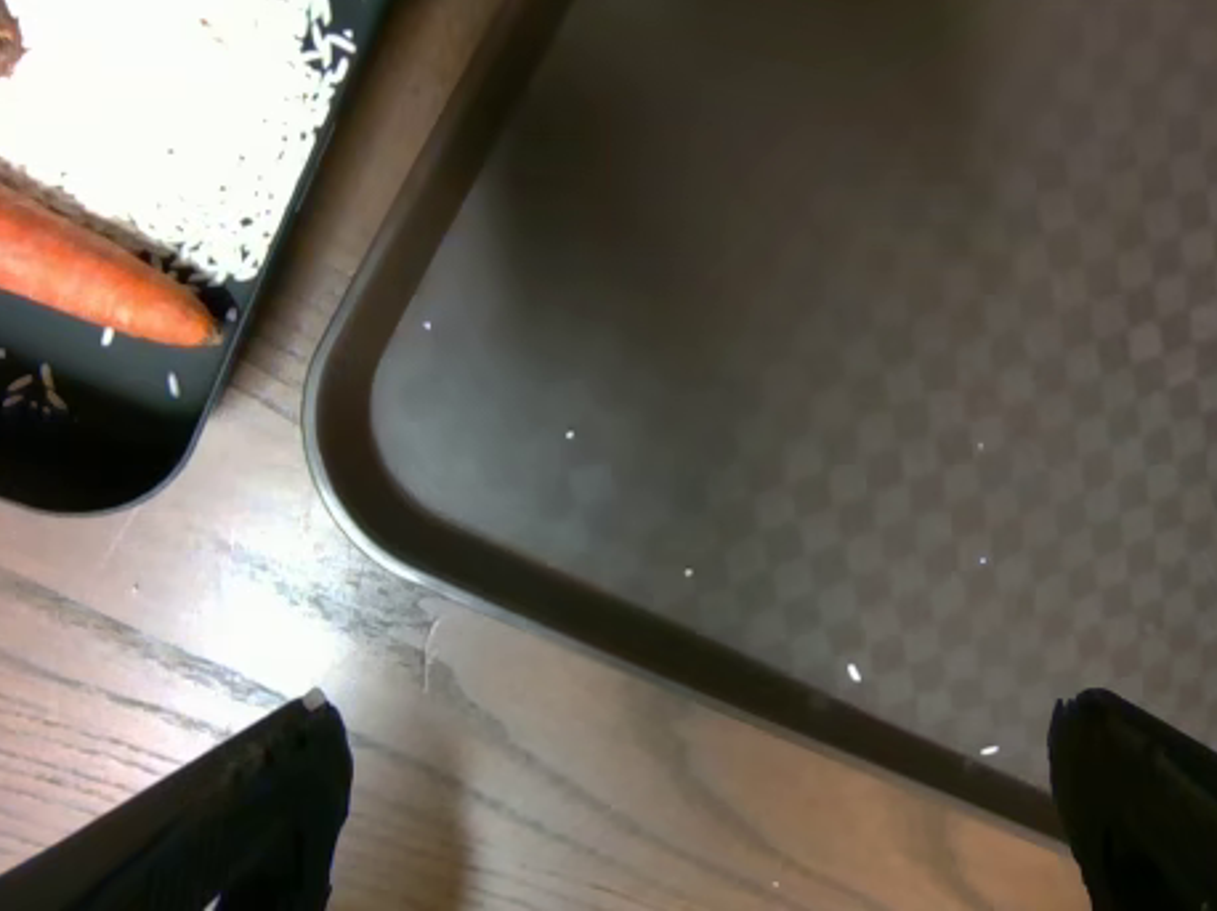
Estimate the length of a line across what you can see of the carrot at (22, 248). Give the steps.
Physical size ≈ 2.1 cm
Edge pixels: (4, 291), (40, 208)
Size in the image = √((40 − 4)² + (291 − 208)²) = 90 px
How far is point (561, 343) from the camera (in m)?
0.242
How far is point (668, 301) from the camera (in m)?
0.247
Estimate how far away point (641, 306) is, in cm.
24.6
